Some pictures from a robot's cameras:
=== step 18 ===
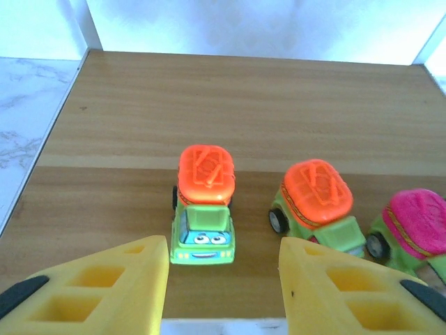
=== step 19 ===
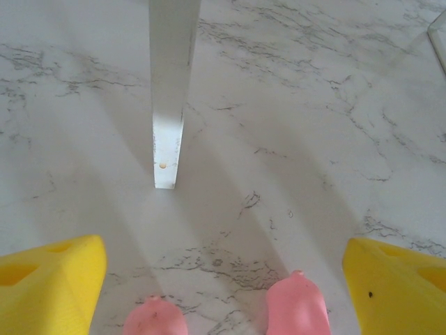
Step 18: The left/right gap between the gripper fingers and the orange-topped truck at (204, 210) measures 0.4 inches to the left.
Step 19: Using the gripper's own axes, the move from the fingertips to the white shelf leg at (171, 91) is 0.7 inches to the left, 2.0 inches up and 0.8 inches forward.
